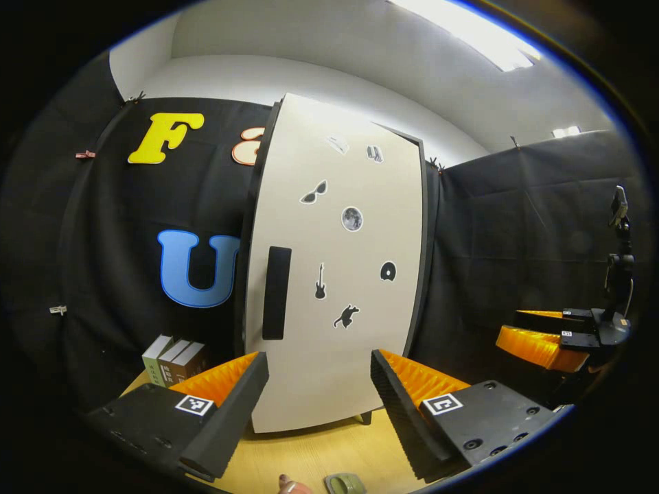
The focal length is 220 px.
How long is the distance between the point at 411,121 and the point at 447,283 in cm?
133.4

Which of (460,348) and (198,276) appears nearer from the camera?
(198,276)

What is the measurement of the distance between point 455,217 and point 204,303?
1.387 metres

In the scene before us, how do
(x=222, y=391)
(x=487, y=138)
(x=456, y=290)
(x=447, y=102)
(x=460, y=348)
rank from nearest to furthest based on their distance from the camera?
(x=222, y=391) → (x=460, y=348) → (x=456, y=290) → (x=447, y=102) → (x=487, y=138)

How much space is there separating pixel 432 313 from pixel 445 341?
21.9 cm

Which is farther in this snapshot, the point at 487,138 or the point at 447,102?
the point at 487,138

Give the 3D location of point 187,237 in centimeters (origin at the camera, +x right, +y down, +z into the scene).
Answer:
(-52.0, -4.4, 68.8)

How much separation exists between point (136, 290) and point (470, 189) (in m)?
1.739

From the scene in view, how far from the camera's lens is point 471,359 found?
806 millimetres

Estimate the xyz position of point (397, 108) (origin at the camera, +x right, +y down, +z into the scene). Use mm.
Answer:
(519, -1177, 1277)

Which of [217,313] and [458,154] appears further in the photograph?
[458,154]

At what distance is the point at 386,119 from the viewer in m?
1.195

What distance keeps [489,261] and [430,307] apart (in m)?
0.492

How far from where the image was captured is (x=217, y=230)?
0.743 meters

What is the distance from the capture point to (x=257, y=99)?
840 mm

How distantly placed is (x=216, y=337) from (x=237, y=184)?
2.268ft

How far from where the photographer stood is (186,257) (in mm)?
681

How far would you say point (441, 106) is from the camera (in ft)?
4.837

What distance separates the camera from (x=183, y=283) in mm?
667

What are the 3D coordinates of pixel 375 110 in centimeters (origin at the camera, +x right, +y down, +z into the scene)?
(31.8, -102.0, 116.8)

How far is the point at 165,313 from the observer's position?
0.620 meters

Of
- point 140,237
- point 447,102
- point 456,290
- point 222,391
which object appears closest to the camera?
point 222,391

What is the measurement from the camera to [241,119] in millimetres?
793
